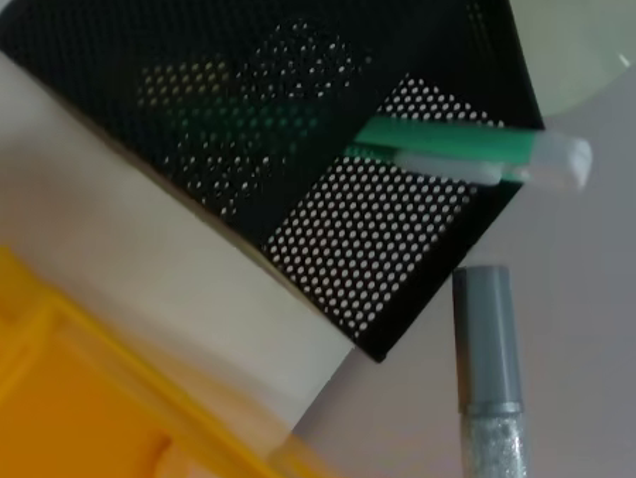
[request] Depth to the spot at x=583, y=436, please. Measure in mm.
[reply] 386 millimetres
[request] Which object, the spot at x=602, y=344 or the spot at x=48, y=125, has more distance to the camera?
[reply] The spot at x=602, y=344
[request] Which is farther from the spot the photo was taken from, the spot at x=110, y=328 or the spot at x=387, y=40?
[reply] The spot at x=110, y=328
